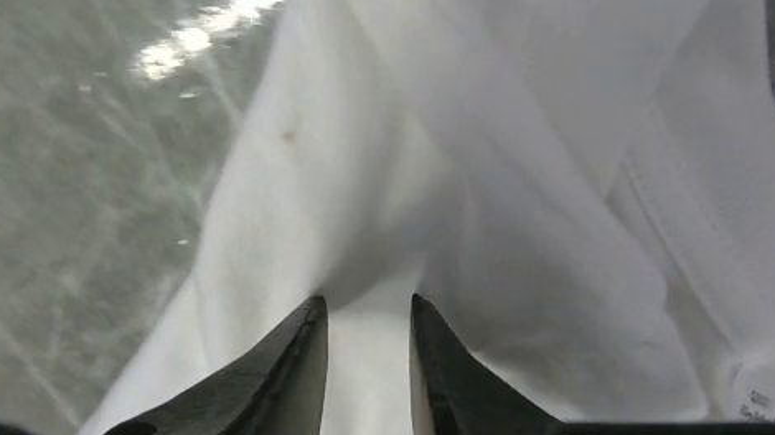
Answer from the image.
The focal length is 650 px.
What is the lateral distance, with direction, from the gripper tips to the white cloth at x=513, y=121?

Should be 2.9 cm to the right.

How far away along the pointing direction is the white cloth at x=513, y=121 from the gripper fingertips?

Approximately 1.4 cm.

